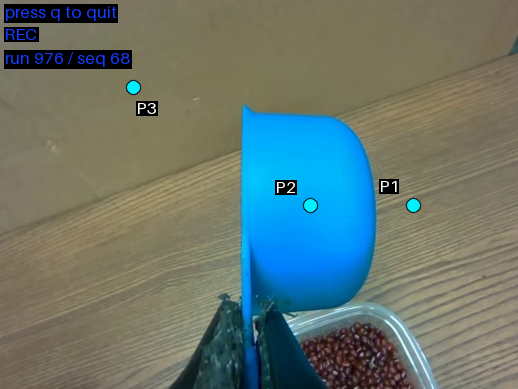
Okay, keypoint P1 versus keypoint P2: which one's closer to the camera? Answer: Keypoint P2
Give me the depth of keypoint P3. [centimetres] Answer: 40.4 cm
